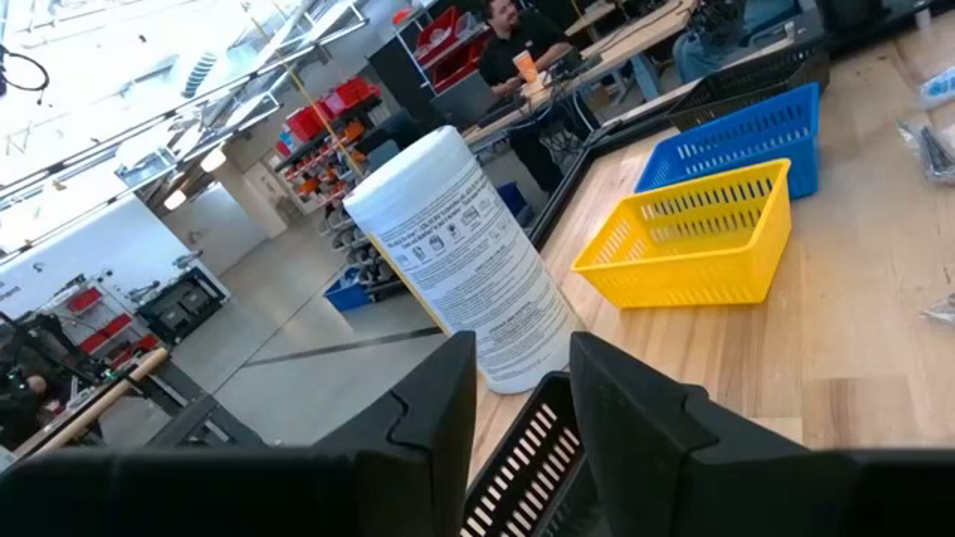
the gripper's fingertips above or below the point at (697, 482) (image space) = above
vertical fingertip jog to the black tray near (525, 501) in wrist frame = 17.6 cm down
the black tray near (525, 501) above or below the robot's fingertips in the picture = below
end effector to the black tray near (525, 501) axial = 13.2 cm
